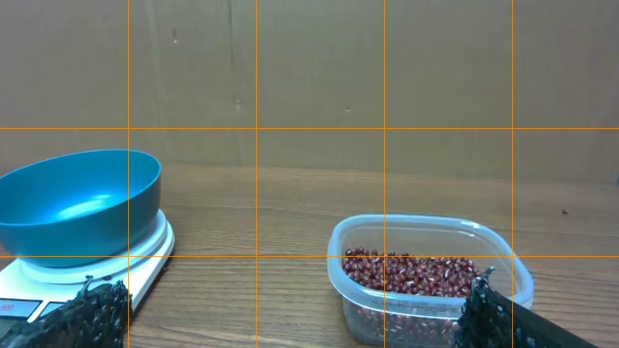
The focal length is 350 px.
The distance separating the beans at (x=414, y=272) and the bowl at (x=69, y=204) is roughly 39 cm.
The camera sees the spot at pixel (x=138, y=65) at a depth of 59 cm.
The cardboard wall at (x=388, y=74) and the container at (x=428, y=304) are 41 cm apart.
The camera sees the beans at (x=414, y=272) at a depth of 31 cm.
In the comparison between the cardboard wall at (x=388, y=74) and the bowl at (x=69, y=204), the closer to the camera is the bowl.
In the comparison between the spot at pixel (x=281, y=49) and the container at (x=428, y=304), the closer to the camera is the container at (x=428, y=304).
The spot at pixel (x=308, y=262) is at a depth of 39 cm.
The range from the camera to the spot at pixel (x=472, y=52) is 54 cm.
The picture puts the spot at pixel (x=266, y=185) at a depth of 57 cm.
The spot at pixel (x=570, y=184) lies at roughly 59 cm from the camera.
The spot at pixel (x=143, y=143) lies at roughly 65 cm from the camera.
